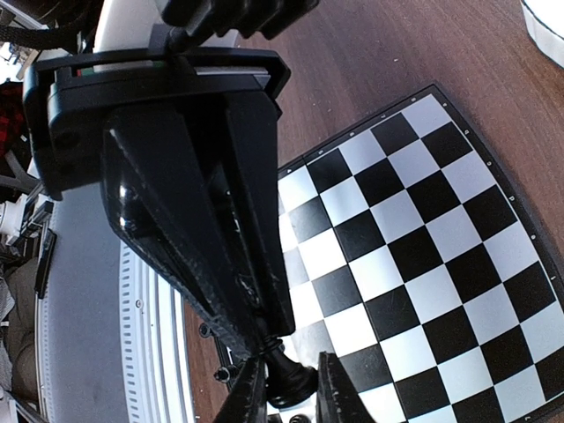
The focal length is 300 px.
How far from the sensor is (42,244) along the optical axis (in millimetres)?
589

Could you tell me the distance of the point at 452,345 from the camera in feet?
0.538

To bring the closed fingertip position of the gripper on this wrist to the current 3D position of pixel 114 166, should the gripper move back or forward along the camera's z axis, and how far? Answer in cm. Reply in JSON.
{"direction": "back", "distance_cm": 1.7}

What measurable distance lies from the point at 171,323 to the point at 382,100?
0.324m

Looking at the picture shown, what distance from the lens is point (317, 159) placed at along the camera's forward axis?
25.8cm

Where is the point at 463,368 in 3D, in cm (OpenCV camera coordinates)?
(11.7, 10.6, 15.5)

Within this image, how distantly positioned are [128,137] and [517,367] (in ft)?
0.780

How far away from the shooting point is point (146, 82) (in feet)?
0.242

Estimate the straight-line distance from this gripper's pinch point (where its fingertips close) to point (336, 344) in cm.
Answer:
12.4

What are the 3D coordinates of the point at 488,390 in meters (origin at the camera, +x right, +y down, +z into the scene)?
(0.134, 0.120, 0.141)

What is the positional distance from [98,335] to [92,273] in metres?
0.103

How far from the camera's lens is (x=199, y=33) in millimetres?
65

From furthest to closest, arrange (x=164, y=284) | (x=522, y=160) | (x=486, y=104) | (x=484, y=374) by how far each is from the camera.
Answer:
1. (x=164, y=284)
2. (x=486, y=104)
3. (x=522, y=160)
4. (x=484, y=374)

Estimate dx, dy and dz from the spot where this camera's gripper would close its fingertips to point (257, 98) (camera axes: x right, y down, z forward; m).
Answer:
(-0.011, -0.091, 0.002)

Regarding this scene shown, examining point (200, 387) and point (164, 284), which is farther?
point (164, 284)

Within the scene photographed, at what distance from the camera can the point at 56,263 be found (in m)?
0.505

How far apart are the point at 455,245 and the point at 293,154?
6.84 inches

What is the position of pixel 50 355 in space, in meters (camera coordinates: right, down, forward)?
(-0.496, 0.307, 0.440)

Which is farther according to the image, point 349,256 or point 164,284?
point 164,284

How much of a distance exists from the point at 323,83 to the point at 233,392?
30.3 cm

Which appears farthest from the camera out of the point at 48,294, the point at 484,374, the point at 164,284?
the point at 48,294

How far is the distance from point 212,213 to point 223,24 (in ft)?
0.160

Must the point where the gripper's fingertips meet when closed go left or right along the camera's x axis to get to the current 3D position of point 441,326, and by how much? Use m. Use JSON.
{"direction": "right", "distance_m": 0.102}

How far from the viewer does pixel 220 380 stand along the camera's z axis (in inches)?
7.44

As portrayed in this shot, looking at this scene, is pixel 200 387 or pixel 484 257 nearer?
pixel 484 257

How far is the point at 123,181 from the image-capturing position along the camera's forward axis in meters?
0.079

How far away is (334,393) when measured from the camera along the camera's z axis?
6.8cm
